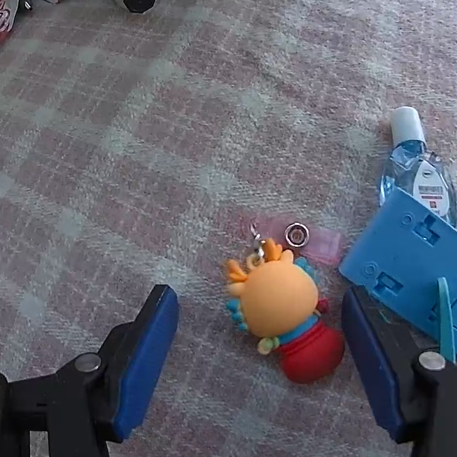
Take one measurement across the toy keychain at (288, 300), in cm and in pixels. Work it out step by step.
True size ≈ 2.6 cm
Endpoints: (252, 333), (314, 279)
Size in pixels = √((314 − 252)² + (333 − 279)²) = 82 px
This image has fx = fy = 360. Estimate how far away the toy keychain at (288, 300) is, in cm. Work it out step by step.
Depth = focal length × true size / size in pixels = 360 × 2.6 / 82 = 11.4 cm
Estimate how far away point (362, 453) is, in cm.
10.4
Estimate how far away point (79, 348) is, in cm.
11.7
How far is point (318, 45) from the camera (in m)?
0.163
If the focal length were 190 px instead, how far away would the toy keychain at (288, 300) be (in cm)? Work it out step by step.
Depth = focal length × true size / size in pixels = 190 × 2.6 / 82 = 6.0 cm
